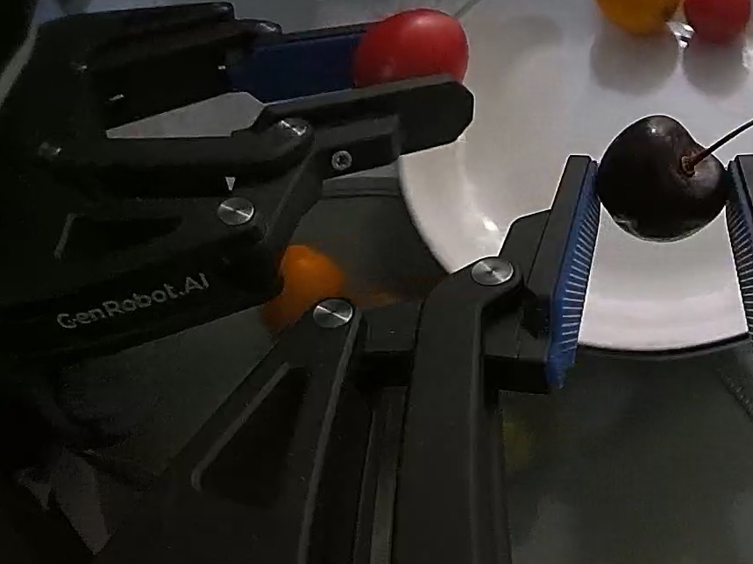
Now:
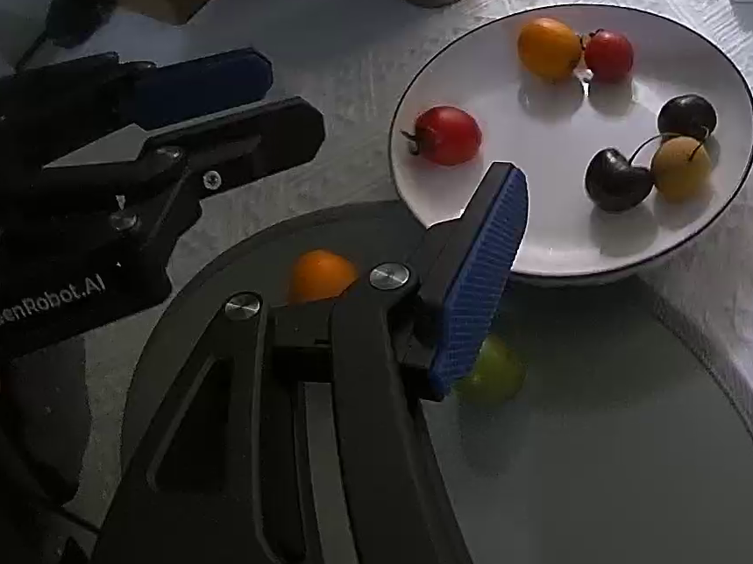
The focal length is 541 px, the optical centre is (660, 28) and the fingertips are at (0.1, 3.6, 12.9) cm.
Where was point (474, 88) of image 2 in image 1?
[534, 36]
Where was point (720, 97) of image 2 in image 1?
out of view
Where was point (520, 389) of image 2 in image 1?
[535, 472]
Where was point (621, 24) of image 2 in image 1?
out of view
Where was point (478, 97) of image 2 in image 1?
[537, 49]
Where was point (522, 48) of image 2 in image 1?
out of view
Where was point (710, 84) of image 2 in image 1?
out of view
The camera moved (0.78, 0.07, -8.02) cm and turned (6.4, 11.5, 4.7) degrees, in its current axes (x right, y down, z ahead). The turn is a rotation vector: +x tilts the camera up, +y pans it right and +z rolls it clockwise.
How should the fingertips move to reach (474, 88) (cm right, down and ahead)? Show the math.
Match in image 1: (534, 36)
Lens distortion: too large to triangulate
Estimated depth ≈ 28.9 cm
Right of the camera ≈ -10.4 cm
Down from the camera ≈ 3.3 cm
Offset = (right, down, depth) - fingertips = (-10.4, 3.3, 28.9) - (0.1, 3.6, 12.9) = (-10.5, -0.3, 16.0) cm
Between the fingers? no
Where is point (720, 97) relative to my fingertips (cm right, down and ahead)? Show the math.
Match in image 1: out of view, so can't triangulate
Estimated depth ≈ 27.4 cm
Right of the camera = (x - centre x) × depth / focal length = (720 - 660) × 27.4 / 541 = 3.0 cm
Down from the camera = (y - centre y) × depth / focal length = (97 - 28) × 27.4 / 541 = 3.5 cm
Offset = (right, down, depth) - fingertips = (3.0, 3.5, 27.4) - (0.1, 3.6, 12.9) = (2.9, -0.1, 14.5) cm
Between the fingers? no
